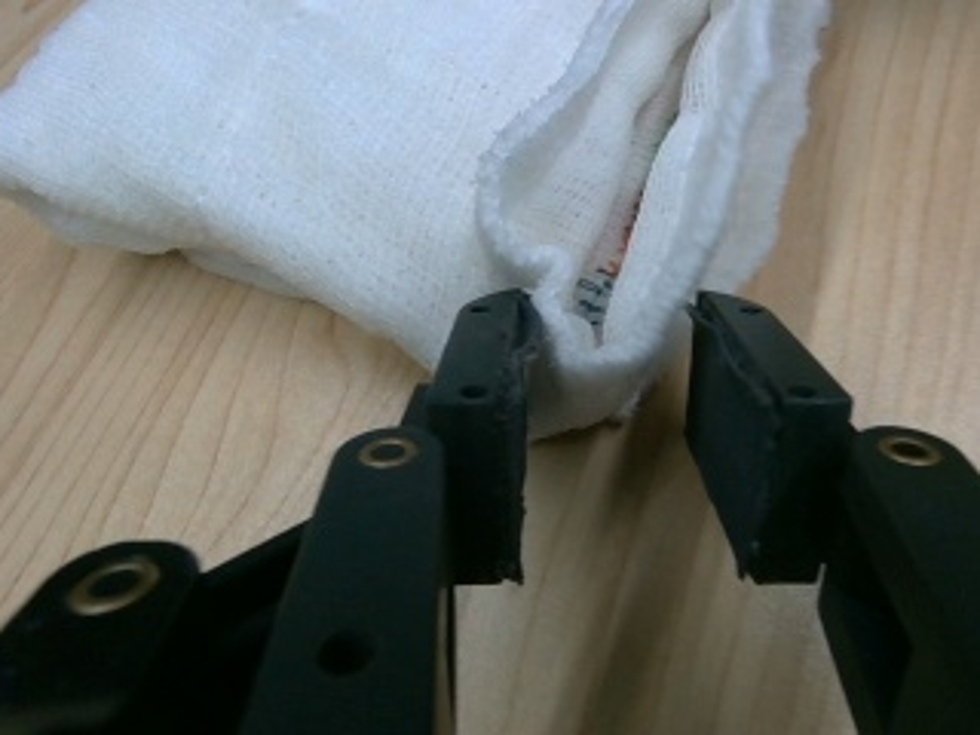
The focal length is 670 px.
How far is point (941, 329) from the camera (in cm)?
11.5
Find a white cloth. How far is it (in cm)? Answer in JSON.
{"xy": [399, 157], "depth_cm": 10.6}
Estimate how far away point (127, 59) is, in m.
0.11
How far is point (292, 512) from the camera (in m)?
0.11
